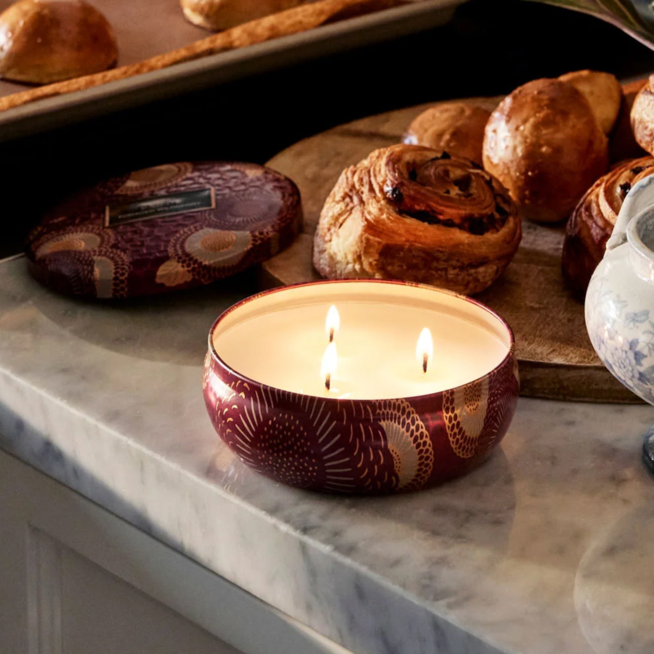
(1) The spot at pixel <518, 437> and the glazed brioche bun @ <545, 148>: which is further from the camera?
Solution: glazed brioche bun @ <545, 148>
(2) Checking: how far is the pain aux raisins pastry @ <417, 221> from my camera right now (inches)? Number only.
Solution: 25.1
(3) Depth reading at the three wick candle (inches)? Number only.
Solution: 23.1
